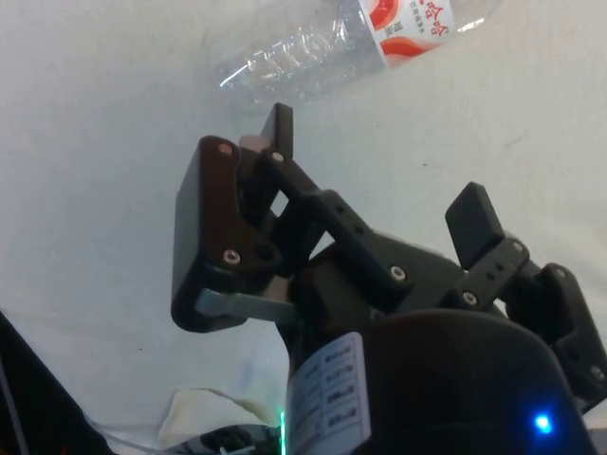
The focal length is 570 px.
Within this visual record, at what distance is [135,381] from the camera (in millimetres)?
704

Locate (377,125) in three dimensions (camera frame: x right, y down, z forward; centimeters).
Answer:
(5.9, -9.1, 46.9)

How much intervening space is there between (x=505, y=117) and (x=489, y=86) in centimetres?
3.2

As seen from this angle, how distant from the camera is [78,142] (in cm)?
47.6

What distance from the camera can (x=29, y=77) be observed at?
17.20 inches

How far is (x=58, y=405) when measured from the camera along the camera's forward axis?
0.81m

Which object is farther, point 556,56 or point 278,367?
point 278,367

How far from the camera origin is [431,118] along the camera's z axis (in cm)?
46.5

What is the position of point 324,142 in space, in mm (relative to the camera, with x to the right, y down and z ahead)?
(16, -79, 479)

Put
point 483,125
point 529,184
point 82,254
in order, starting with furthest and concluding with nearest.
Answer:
point 82,254
point 529,184
point 483,125

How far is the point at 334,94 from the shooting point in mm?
450

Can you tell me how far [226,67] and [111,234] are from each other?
207 mm

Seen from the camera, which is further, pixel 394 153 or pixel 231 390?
pixel 231 390

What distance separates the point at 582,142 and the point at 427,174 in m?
0.13

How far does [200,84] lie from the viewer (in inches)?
17.43

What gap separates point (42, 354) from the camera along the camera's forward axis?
26.15 inches

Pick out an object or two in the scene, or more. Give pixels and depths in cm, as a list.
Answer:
- bottle [332,43]: 42.2 cm

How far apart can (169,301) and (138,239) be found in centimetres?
9.0
